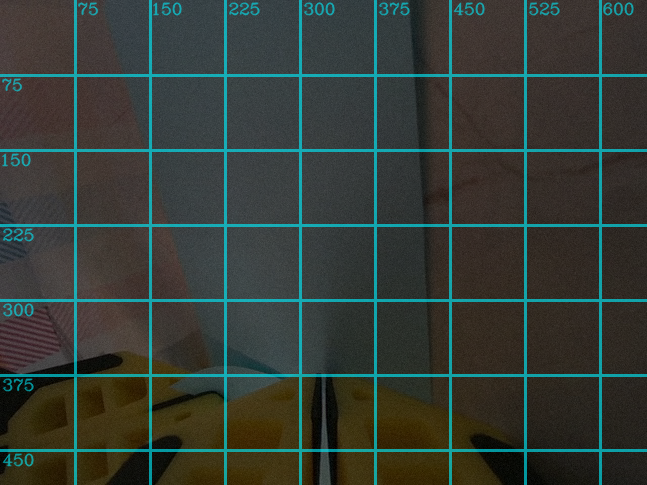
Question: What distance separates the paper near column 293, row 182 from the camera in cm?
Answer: 8.0

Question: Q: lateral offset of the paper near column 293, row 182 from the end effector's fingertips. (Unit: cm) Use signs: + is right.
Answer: -0.7

